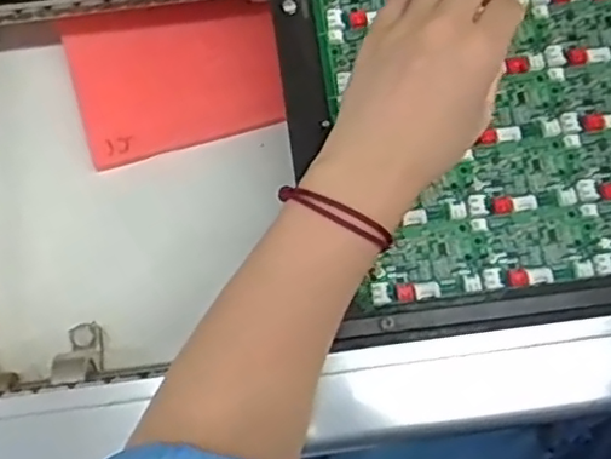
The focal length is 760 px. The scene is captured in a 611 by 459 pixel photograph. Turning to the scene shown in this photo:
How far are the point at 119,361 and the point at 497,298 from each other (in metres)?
0.240

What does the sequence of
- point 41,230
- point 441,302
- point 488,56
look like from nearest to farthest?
point 488,56 → point 441,302 → point 41,230

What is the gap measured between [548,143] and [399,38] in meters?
0.114

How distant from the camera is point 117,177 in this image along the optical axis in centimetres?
48.9

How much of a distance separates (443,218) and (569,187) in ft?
0.219

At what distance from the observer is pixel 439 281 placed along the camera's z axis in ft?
1.299

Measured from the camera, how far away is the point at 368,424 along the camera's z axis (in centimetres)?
58.7

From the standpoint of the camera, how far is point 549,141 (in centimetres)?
40.4

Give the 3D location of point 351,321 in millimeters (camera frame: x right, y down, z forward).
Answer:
(22, 45, 376)

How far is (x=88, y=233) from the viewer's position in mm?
486

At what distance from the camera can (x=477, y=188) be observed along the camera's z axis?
1.318 ft

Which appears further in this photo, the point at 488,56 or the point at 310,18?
the point at 310,18

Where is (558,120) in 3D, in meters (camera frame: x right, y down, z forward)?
(0.133, -0.058, 0.403)

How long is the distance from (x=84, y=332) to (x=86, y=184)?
0.096m

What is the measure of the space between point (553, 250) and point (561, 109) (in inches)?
3.02

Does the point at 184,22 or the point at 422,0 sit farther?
the point at 184,22

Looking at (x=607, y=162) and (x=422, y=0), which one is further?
(x=607, y=162)

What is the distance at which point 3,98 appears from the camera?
1.659ft

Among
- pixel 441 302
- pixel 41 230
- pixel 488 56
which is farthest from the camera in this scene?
pixel 41 230

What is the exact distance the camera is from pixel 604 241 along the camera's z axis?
0.393m

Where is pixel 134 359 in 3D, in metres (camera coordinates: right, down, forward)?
(-0.109, 0.082, 0.480)

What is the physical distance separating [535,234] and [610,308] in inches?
1.99

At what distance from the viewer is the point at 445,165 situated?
0.340 metres
